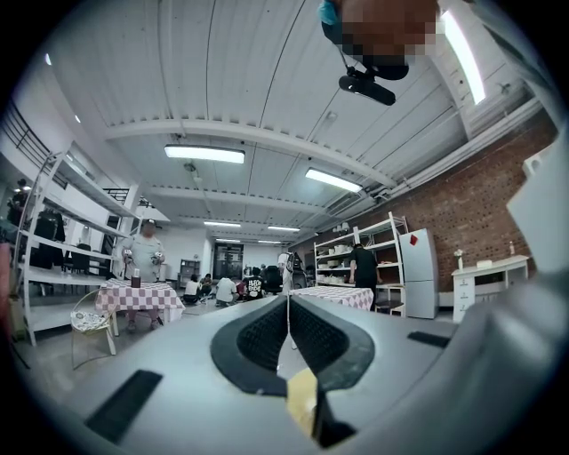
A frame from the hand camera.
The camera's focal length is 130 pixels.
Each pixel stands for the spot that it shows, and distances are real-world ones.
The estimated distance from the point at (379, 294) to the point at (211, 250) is 20 ft.
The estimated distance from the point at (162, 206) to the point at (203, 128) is 12 ft.
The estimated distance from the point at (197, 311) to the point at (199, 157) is 10 ft.
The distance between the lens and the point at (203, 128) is 4 ft.
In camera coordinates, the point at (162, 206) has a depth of 11 ft.
